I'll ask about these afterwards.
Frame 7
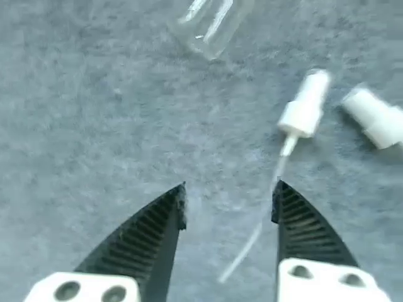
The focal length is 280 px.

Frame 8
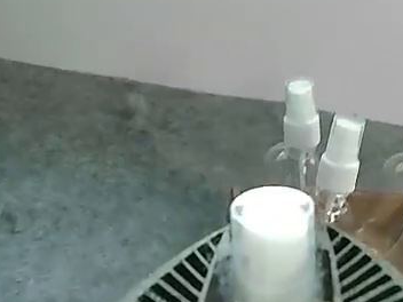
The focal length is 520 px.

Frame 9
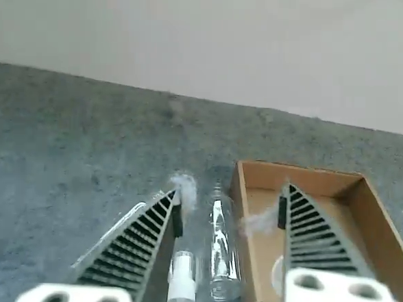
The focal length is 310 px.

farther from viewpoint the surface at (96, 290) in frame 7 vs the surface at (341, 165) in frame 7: surface at (341, 165) in frame 7
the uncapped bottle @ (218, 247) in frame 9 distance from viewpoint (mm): 287
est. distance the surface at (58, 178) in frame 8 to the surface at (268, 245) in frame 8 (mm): 313
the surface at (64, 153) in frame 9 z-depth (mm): 337
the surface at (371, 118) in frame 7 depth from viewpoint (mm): 176
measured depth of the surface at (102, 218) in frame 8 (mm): 378
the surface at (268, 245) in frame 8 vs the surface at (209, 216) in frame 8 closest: surface at (268, 245) in frame 8
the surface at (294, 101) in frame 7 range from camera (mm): 183
